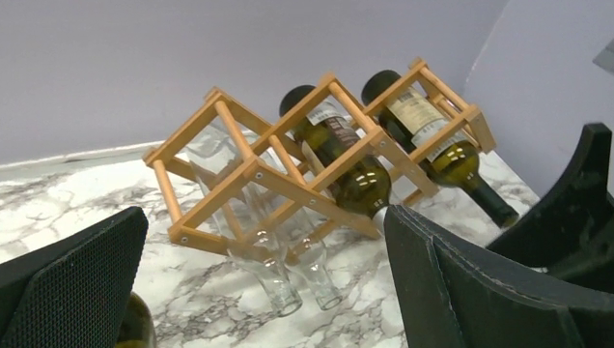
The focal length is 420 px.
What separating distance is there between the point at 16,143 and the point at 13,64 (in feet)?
0.472

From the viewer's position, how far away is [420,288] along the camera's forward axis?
0.117 m

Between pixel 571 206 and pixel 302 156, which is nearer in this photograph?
pixel 571 206

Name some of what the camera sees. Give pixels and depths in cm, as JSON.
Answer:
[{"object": "dark wine bottle", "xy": [362, 184], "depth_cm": 50.4}]

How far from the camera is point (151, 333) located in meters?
0.339

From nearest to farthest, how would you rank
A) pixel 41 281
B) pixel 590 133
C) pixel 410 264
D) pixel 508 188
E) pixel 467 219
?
1. pixel 41 281
2. pixel 410 264
3. pixel 590 133
4. pixel 467 219
5. pixel 508 188

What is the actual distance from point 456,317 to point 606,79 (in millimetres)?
797

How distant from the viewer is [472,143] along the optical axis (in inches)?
23.37

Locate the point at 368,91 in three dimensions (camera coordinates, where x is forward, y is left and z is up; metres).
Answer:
(0.663, -0.096, 0.131)

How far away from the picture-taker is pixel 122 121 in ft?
2.202

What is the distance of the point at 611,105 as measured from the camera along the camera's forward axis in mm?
713

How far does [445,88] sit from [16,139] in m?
0.639

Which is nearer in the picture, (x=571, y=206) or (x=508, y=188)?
(x=571, y=206)

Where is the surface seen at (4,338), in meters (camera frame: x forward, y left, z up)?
(0.071, 0.053, -0.029)

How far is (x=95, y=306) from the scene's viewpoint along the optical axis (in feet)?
0.349

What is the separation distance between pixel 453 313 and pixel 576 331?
0.040 metres

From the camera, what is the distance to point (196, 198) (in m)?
0.658

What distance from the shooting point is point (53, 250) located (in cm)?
9.6
